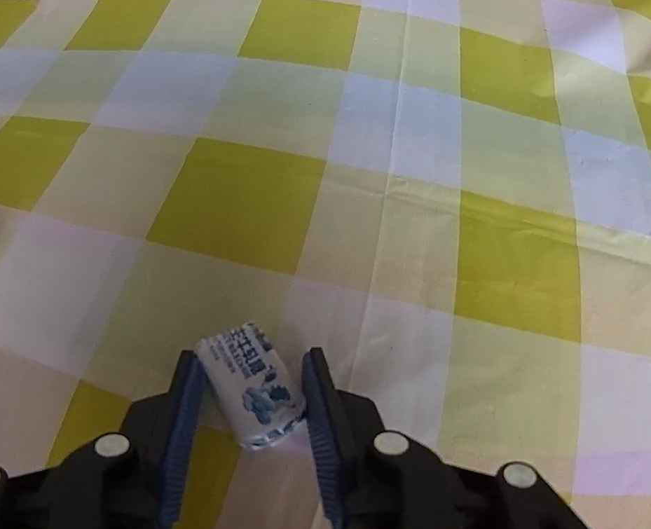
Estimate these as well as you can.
[request] What depth does the camera see the tablecloth located at (395, 78) at?
[A] 19.4 centimeters [B] 33.8 centimeters
[reply] [A]
[request] Say the depth of the spot at (525, 94).
[A] 19.5 centimeters [B] 80.2 centimeters [C] 31.3 centimeters [D] 50.1 centimeters
[reply] [A]
[request] The spot at (43, 275) — depth?
[A] 13.5 centimeters [B] 7.4 centimeters [C] 4.1 centimeters
[reply] [A]
[request] The tablecloth located at (395, 78) to the spot at (481, 63), how far?
[A] 9.4 centimeters [B] 5.2 centimeters
[reply] [B]
